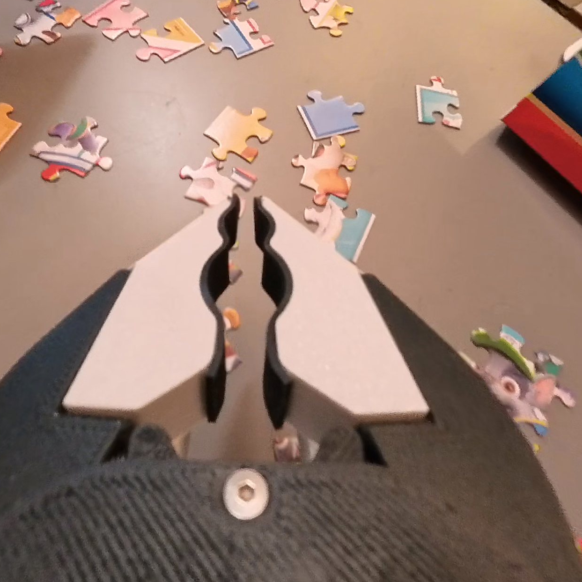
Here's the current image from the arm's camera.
[request] Is pixel <493, 302> or is pixel <24, 306> the farther one from the camera?
[reply] Pixel <493, 302>, it's more distant.
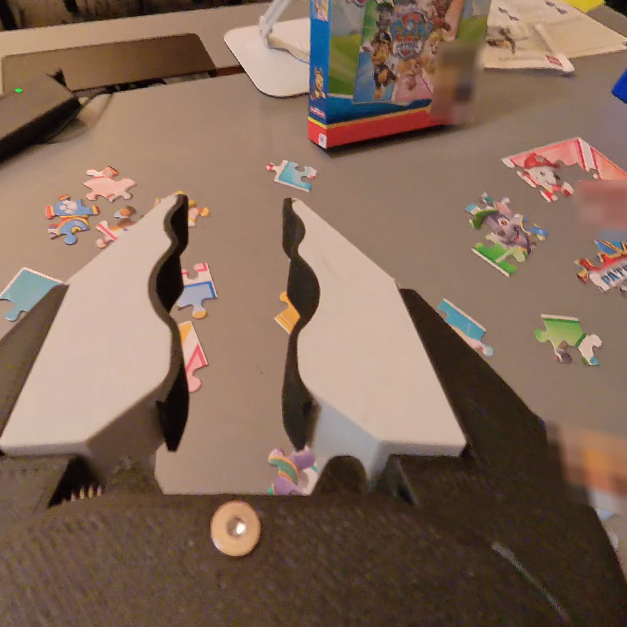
[request] Is pixel <252, 252> or is pixel <423, 463> the farther one from the camera?
[reply] Pixel <252, 252>, it's more distant.
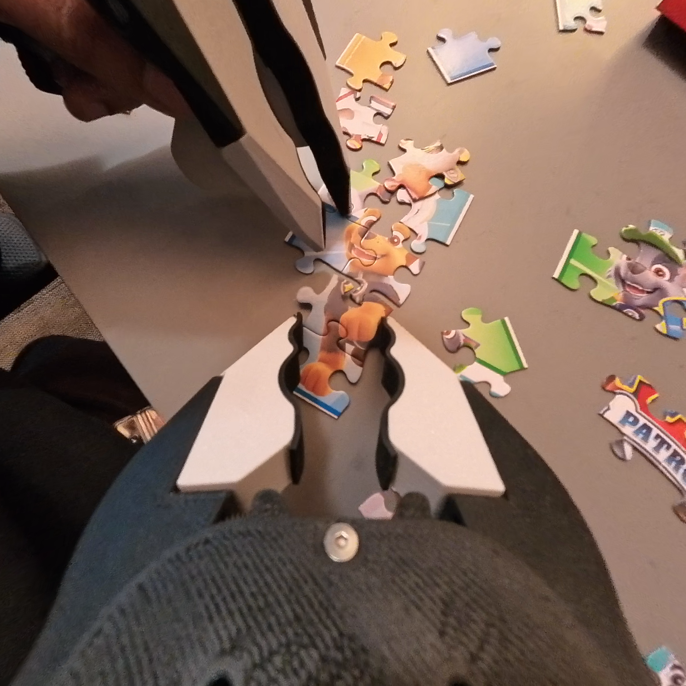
[request] Is pixel <569, 655> or is pixel <166, 107> the farther one from the camera?
[reply] Pixel <166, 107>, it's more distant.
